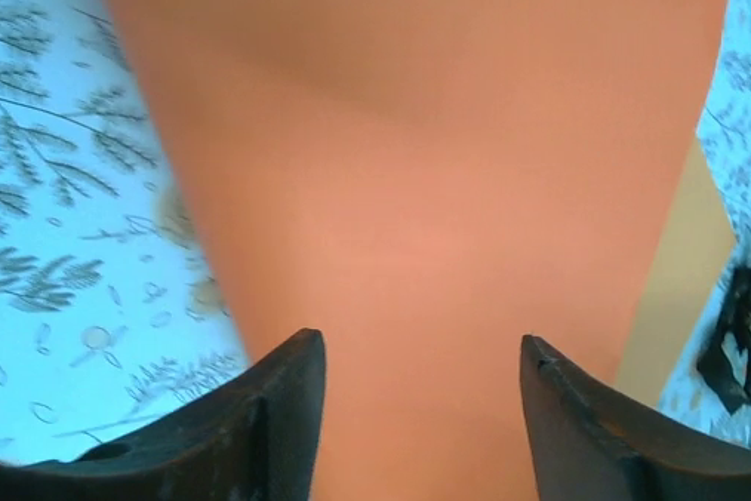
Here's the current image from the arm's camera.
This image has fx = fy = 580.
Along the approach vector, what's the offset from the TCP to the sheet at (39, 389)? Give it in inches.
1.0
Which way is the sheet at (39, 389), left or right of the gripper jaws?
left
